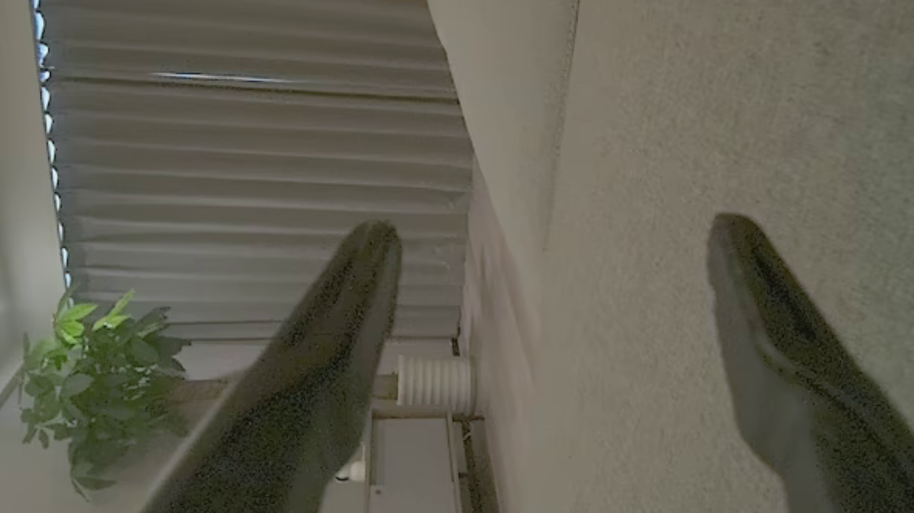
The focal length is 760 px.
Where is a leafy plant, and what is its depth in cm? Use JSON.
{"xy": [103, 382], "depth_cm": 320.6}
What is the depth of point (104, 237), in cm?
394.3
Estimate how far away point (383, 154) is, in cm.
402.1
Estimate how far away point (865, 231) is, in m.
0.163
